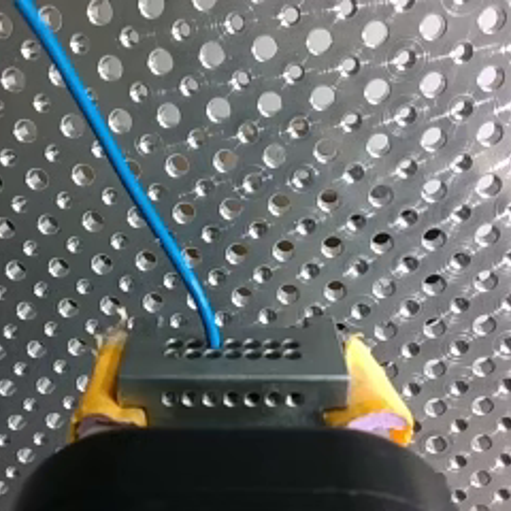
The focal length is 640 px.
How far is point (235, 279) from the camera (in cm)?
27.7
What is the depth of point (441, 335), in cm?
27.6
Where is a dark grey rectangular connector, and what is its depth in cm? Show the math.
Pixel: (265, 382)
Edge pixels: (120, 374), (348, 374)
Apparent size = 348 - 120 = 228 px
Physical size ~ 4.4 cm
Distance from the camera = focal length * physical size / apparent size = 640 * 4.4 / 228 = 12.4 cm
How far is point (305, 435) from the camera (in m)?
0.09
